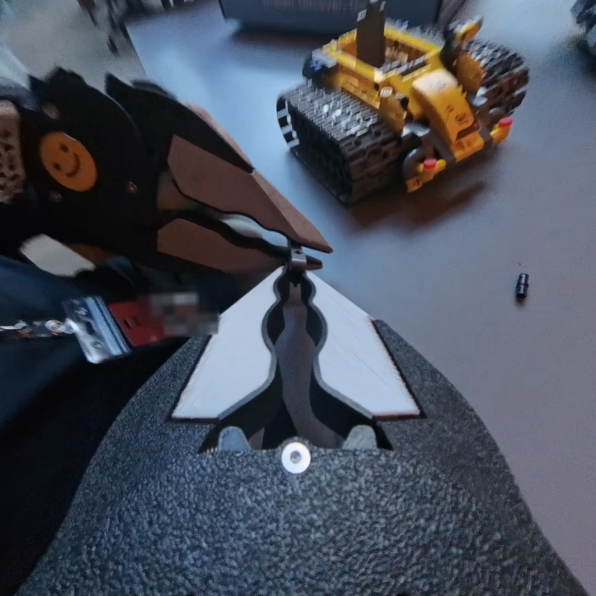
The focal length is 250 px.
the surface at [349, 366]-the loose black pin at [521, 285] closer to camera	the surface at [349, 366]
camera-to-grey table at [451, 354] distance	14.6 cm
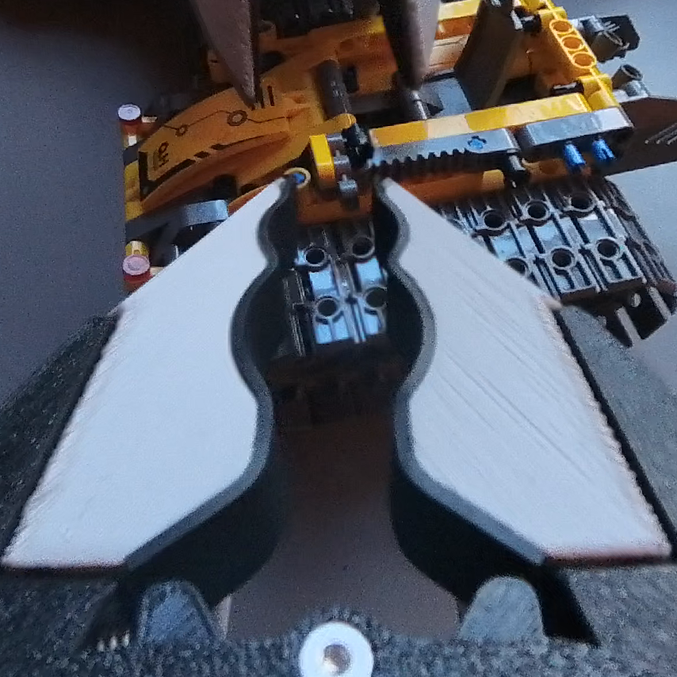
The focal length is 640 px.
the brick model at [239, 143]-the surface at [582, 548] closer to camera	the surface at [582, 548]
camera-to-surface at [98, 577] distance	6.6 cm
